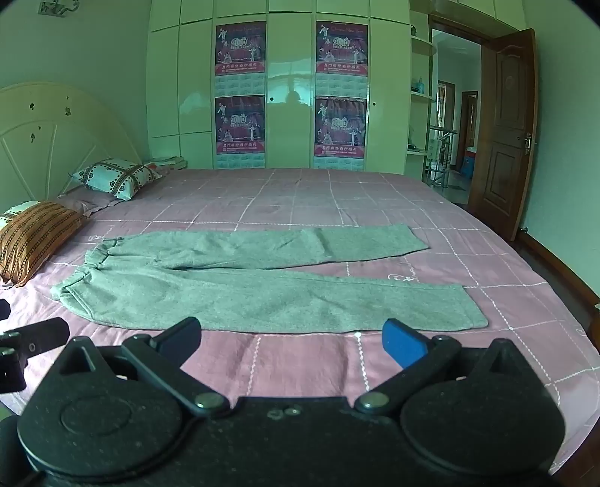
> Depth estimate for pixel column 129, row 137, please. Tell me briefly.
Pixel column 129, row 137 sits 165.7cm from the camera.
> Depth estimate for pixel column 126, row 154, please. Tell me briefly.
Pixel column 126, row 154 sits 160.2cm from the camera.
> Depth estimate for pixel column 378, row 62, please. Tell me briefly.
Pixel column 378, row 62 sits 163.9cm from the camera.
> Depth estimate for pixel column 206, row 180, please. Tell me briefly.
Pixel column 206, row 180 sits 133.8cm from the camera.
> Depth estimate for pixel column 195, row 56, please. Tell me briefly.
Pixel column 195, row 56 sits 163.9cm from the camera.
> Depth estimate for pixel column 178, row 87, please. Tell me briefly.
Pixel column 178, row 87 sits 175.9cm from the camera.
